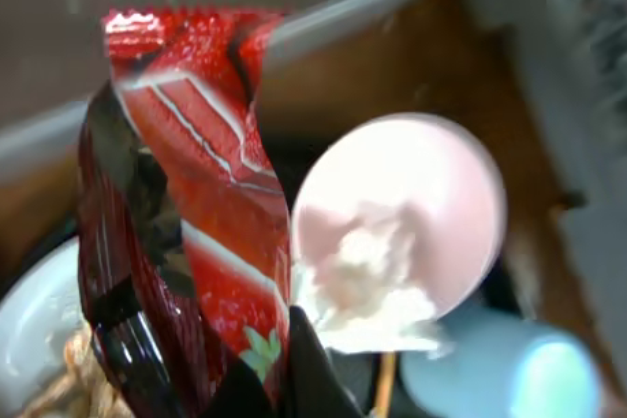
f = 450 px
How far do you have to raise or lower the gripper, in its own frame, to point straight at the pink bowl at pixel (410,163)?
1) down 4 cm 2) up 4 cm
1) down 4 cm
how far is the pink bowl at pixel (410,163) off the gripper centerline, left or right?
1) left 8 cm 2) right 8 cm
2) right 8 cm
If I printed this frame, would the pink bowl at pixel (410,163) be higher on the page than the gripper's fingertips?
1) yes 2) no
1) yes
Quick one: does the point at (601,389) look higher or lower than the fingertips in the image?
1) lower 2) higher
1) lower
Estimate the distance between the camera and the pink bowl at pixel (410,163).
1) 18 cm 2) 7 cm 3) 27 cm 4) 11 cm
3) 27 cm
